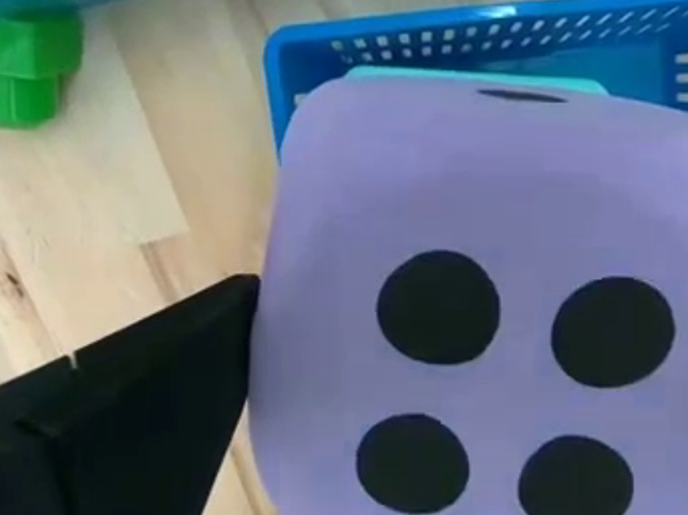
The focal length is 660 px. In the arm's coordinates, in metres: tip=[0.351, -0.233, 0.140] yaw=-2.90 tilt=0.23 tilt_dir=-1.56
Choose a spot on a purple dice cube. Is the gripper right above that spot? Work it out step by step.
Purple dice cube: pixel (501, 340)
Where the gripper would land: (505, 304)
Gap right in the image ≈ -0.003 m
Gap up in the image ≈ 0.000 m
Image right, in the arm's axes = (cos(yaw), sin(yaw)) = (cos(-2.90), sin(-2.90)) = (-0.971, -0.239)
Image up, in the arm's axes = (-sin(yaw), cos(yaw)) = (0.239, -0.971)
Move = gap right * image right + gap up * image up = -0.003 * (-0.971, -0.239) + 0.000 * (0.239, -0.971) = (0.003, 0.001) m
Target = tip + move = (0.351, -0.233) + (0.003, 0.001) = (0.354, -0.232) m
Distance to move = sqrt(0.003^2 + 0.001^2) = 0.003 m
Lined up (within 0.02 m)? 0.003 < 0.02, so yes
